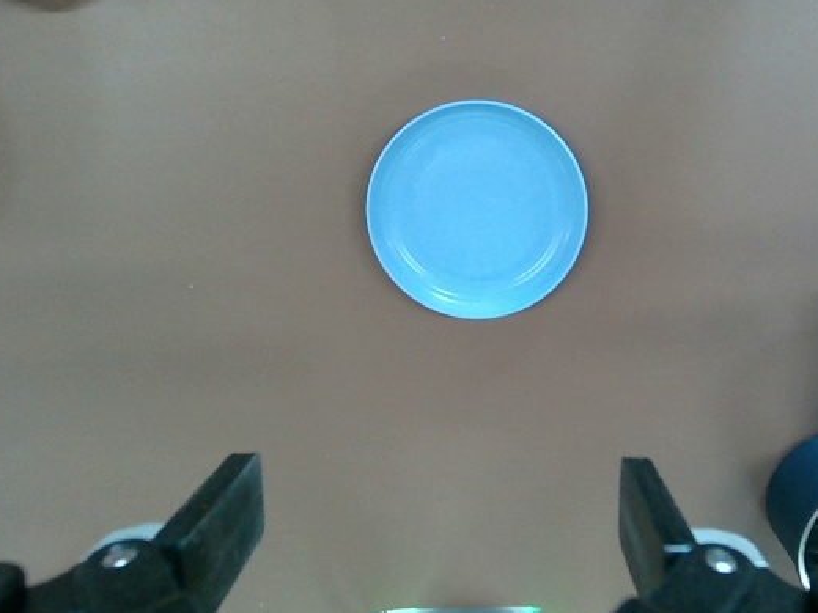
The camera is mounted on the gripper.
> fingertips—the blue plate at <477, 197> distance?
Distance from the claw tips to the blue plate at <477, 197> is estimated at 41.3 cm.
